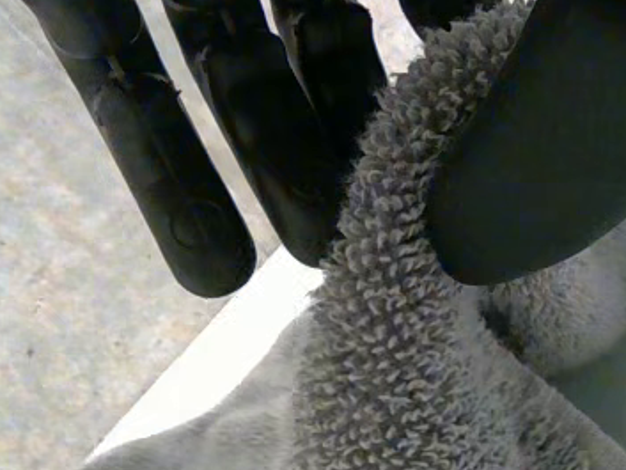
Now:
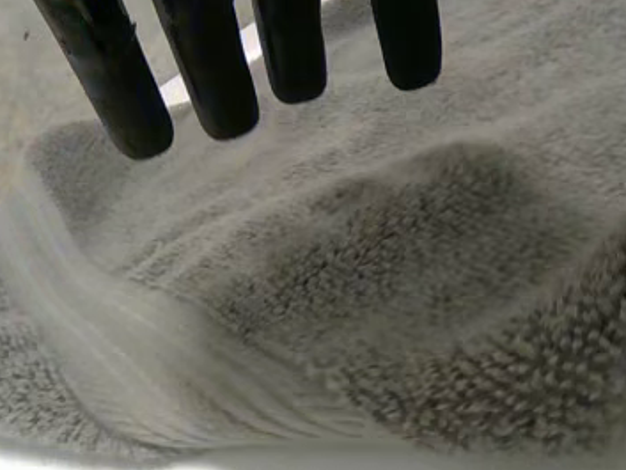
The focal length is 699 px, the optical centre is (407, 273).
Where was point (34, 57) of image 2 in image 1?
[40, 372]
